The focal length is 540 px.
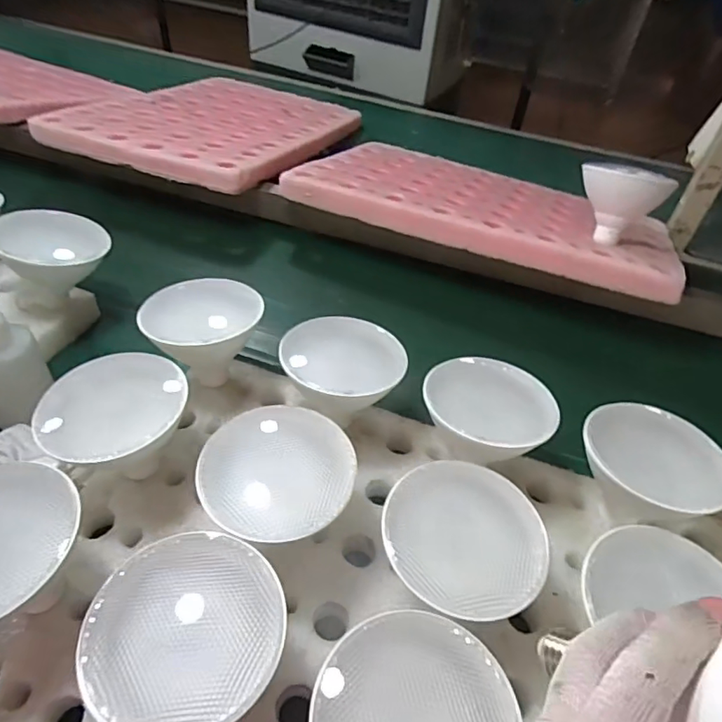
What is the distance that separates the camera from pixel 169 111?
101.8cm

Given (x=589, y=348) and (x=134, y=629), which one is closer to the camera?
(x=134, y=629)

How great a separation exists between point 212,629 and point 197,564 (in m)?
0.040

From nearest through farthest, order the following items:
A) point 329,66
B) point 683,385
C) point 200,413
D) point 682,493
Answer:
point 682,493 < point 200,413 < point 683,385 < point 329,66

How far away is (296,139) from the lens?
0.975 meters

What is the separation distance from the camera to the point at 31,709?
359mm

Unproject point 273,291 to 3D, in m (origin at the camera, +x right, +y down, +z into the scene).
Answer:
(-0.122, -0.098, 0.755)

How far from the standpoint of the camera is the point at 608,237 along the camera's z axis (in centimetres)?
72.8

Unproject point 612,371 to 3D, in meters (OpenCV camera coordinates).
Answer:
(0.320, 0.014, 0.685)

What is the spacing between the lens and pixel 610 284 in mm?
668

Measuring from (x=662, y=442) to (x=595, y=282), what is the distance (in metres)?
0.273

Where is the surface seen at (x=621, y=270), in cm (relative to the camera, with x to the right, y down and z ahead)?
(32.1, -11.2, 66.5)

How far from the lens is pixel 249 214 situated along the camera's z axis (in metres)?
0.906

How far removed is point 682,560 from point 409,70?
2.021m

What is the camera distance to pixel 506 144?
1.308 meters

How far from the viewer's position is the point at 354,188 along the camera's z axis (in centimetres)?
76.5

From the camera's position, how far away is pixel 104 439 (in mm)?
442

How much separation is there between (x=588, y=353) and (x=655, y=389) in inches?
3.59

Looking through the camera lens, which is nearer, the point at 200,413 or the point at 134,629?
the point at 134,629

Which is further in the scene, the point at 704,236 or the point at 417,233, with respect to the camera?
the point at 704,236

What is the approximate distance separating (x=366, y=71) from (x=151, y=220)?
155.1 cm

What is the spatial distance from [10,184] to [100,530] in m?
0.753

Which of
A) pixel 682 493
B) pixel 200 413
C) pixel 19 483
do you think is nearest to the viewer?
pixel 19 483
